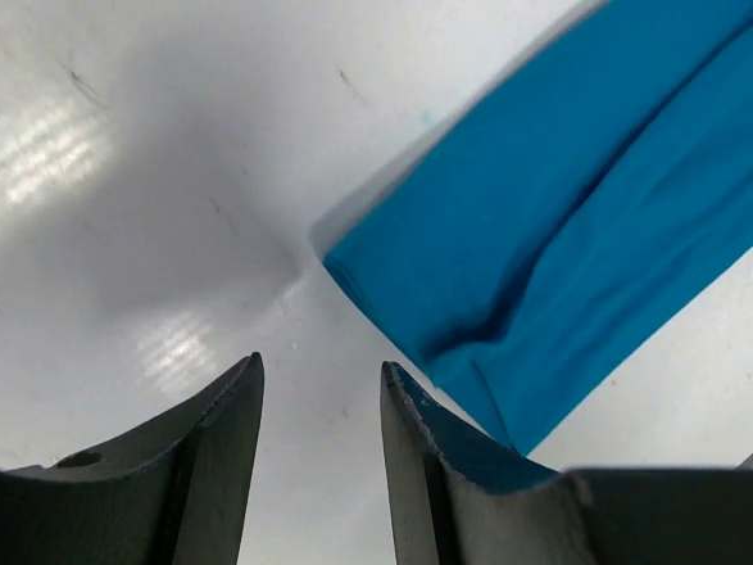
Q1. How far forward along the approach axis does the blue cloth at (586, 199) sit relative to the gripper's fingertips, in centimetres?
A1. Roughly 9.1 centimetres.

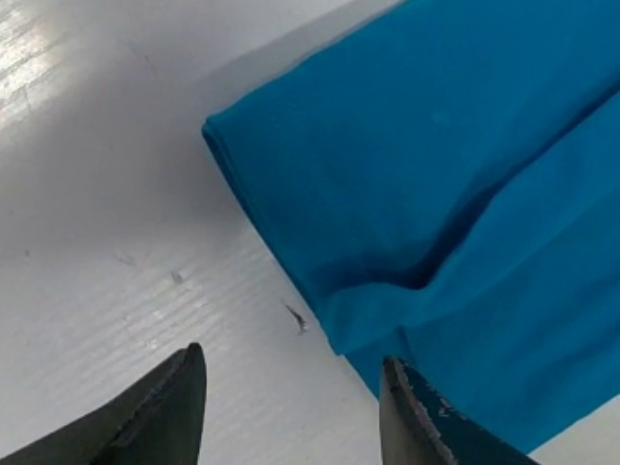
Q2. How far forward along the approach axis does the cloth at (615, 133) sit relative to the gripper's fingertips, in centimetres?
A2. Roughly 9.1 centimetres.

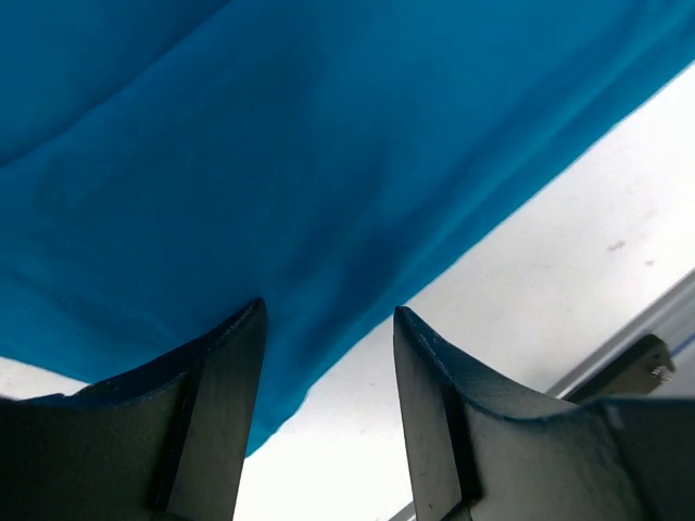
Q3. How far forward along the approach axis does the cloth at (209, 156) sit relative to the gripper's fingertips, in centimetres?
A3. Roughly 1.7 centimetres.

